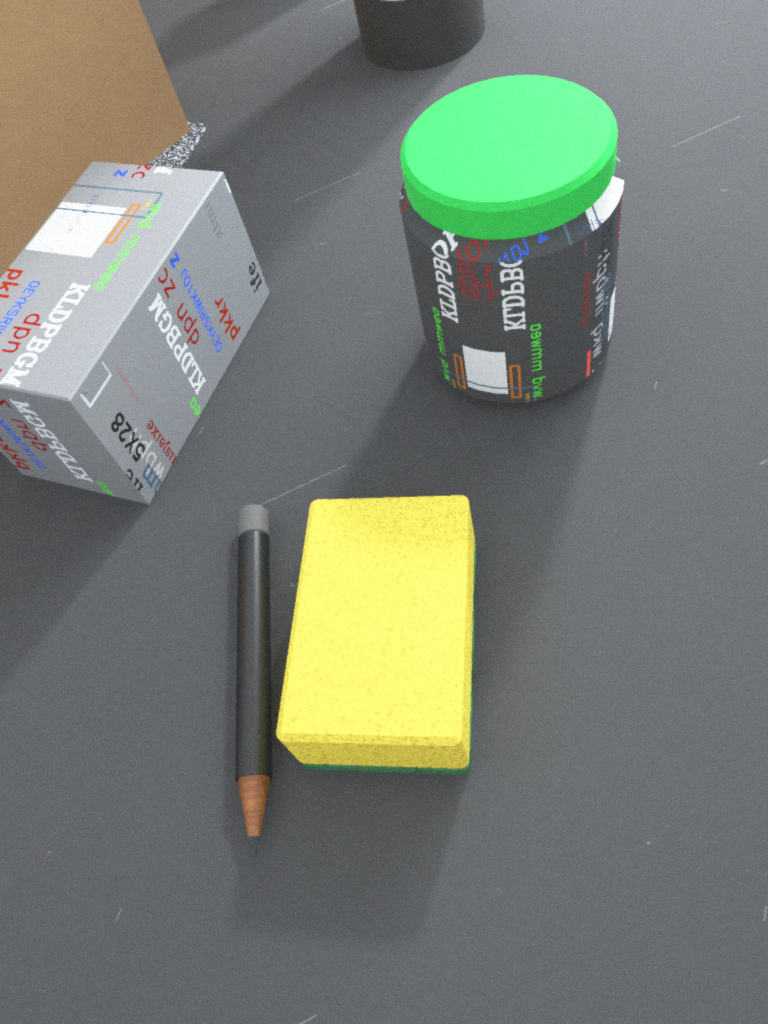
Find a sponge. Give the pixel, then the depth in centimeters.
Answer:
(383,637), 26.0 centimeters

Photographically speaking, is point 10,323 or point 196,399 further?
point 196,399

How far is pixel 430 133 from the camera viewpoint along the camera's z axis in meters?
0.287

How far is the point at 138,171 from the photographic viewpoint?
0.360 metres

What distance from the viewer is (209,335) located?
36.5 cm

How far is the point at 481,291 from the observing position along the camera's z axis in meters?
0.289

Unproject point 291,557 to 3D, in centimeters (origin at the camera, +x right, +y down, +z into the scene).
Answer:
(-3.6, 1.8, 32.3)

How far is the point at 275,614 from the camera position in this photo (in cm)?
31.1

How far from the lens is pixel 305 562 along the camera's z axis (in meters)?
0.280

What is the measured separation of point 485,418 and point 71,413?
0.530ft

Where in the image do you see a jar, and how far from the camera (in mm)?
[514,234], 270 mm

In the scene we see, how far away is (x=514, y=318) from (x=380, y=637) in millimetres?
125

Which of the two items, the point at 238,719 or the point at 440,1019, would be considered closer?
the point at 440,1019

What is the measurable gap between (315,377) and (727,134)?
9.50 inches

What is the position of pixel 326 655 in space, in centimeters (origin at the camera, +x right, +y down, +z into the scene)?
(-1.8, 4.5, 26.0)

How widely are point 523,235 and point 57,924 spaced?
26.9cm

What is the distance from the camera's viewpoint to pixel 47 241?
34.4 centimetres

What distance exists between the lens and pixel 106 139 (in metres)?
0.459

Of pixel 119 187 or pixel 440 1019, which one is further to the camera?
pixel 119 187
